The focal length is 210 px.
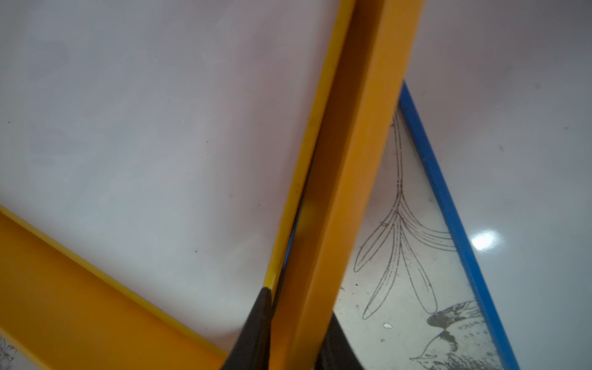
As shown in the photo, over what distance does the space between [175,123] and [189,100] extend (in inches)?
0.57

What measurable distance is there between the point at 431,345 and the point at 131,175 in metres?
0.20

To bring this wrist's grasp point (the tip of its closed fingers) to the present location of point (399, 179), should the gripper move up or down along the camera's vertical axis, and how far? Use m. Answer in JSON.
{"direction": "up", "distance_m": 0.051}

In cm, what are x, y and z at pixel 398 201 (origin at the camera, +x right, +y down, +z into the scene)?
(6.1, 1.0, 11.8)

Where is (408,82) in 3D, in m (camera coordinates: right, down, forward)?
(0.062, -0.048, 0.109)

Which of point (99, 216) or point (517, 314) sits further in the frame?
point (99, 216)

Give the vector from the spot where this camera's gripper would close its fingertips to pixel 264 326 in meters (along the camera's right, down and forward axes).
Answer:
(-0.010, -0.005, -0.025)

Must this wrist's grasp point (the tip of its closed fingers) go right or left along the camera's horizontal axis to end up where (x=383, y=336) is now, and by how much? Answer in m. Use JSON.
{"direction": "right", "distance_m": 0.057}

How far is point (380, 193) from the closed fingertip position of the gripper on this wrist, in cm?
7.2

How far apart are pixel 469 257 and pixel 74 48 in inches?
9.63

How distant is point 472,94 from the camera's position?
0.10 meters

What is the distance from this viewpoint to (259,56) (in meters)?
0.11

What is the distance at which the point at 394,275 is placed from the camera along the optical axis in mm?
123

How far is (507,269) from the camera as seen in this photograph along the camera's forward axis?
0.11 metres

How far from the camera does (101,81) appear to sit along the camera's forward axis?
0.387 ft

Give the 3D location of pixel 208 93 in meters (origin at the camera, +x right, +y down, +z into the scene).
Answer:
(-0.044, -0.044, 0.111)

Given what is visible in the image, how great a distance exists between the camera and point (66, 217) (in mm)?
145

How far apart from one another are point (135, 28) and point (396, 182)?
0.16m

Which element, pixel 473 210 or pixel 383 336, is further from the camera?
pixel 383 336

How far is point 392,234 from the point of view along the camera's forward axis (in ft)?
0.40

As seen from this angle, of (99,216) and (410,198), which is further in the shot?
(99,216)

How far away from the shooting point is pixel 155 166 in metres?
0.12

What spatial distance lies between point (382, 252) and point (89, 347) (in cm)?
18.2

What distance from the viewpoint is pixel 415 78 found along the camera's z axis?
0.354 feet

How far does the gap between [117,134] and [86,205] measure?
56mm
